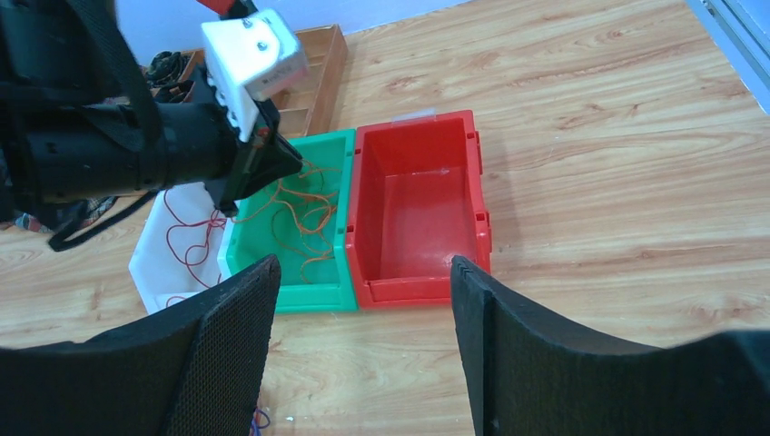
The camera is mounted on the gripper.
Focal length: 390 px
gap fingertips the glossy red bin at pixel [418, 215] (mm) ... 281
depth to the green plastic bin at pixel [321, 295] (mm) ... 368
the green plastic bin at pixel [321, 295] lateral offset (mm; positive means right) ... -51
